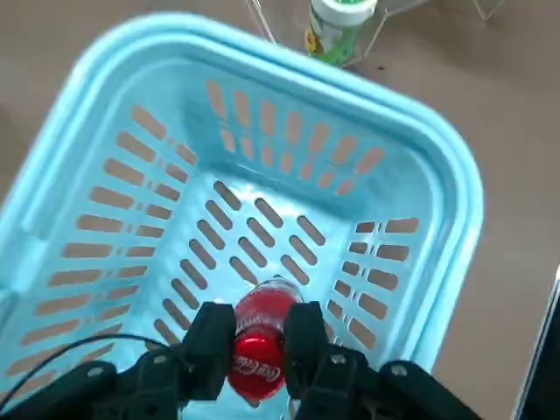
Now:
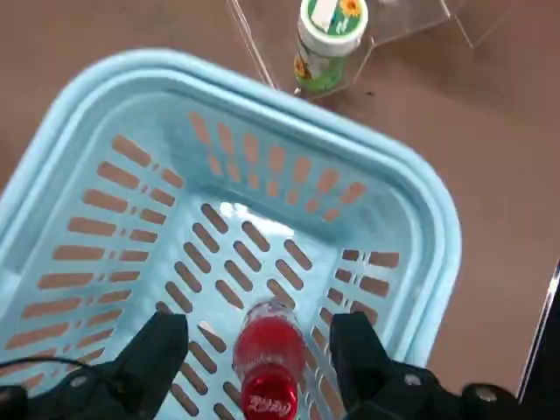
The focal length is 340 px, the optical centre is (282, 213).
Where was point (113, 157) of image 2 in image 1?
[131, 127]
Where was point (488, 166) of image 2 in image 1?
[501, 139]
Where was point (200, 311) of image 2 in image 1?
[215, 288]
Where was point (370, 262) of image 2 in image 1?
[387, 230]
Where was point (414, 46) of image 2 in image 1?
[425, 19]
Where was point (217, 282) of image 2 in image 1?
[231, 258]
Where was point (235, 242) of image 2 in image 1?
[249, 219]
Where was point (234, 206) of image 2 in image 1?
[246, 183]
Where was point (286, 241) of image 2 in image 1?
[299, 218]
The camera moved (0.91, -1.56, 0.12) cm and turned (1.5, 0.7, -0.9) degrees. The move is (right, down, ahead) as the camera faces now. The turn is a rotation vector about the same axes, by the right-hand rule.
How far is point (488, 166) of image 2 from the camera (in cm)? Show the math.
Same point in image 1: (501, 139)
Lens distortion: small
Corrected for the turn = (501, 139) rotated by (-1.5, -0.7, 0.9) degrees = (495, 152)
Parallax in y = 152 − 166 = -14 px
Pixels from centre = 152 − 213 = -61 px
Depth = (focal length × move down − pixels from centre × move ahead) ÷ parallax = (340 × (-1.56) − (-61) × 0.12) ÷ (-14) = (-530.4 − (-7.32)) ÷ (-14) = -523.08 ÷ (-14) = 37.4 cm
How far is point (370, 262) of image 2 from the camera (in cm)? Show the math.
Same point in image 1: (387, 230)
Lens distortion: small
Corrected for the turn = (387, 230) rotated by (-1.5, -0.7, 0.9) degrees = (382, 240)
Parallax in y = 240 − 262 = -22 px
Pixels from centre = 240 − 213 = 27 px
Depth = (focal length × move down − pixels from centre × move ahead) ÷ parallax = (340 × (-1.56) − 27 × 0.12) ÷ (-22) = (-530.4 − 3.24) ÷ (-22) = -533.64 ÷ (-22) = 24.3 cm
